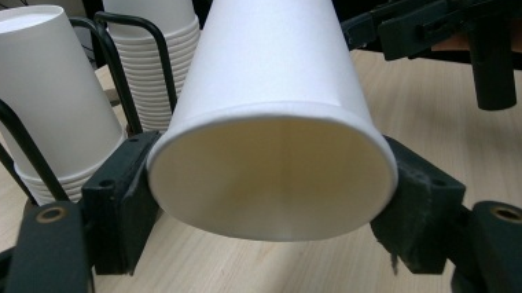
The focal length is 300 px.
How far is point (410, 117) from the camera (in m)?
0.304
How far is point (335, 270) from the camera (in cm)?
18.5
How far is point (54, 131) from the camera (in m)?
0.169
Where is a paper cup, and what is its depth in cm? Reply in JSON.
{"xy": [18, 44], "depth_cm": 14.4}
